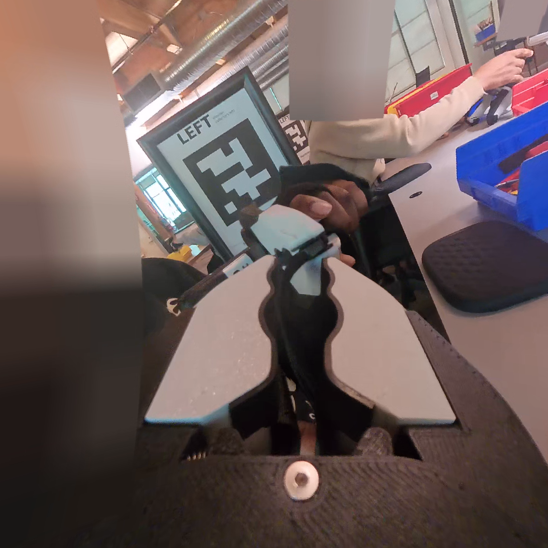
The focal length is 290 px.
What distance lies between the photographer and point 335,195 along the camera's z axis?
9.53 inches

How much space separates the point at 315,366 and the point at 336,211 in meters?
0.12

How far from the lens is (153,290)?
0.41 meters

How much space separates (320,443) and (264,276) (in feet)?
0.65

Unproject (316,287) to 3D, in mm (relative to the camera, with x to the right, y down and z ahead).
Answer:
(27, 9, 177)

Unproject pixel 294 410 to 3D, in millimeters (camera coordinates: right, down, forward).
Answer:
(18, 118, 249)

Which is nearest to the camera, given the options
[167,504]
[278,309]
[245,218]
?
[167,504]

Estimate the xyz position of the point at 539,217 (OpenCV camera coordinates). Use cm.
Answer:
(34.0, -7.1, 34.4)

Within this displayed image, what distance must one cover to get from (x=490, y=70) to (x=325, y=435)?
1.19 metres

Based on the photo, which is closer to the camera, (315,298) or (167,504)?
(167,504)

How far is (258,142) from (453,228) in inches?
15.66

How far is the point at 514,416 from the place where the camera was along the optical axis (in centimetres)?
5.9

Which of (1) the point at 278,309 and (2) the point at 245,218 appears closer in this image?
(1) the point at 278,309

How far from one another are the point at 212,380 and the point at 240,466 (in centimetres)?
2.4

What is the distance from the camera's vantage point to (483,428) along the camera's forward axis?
0.06m

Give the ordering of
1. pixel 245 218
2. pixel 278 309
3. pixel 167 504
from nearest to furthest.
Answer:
pixel 167 504 < pixel 278 309 < pixel 245 218

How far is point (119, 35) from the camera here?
4080 millimetres

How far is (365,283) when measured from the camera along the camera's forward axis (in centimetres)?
10.5

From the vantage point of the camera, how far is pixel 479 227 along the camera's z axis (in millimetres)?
407

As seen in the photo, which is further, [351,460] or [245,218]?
[245,218]

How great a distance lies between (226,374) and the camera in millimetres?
74

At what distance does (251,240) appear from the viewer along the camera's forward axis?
0.25m

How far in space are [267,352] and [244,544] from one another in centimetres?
4.1
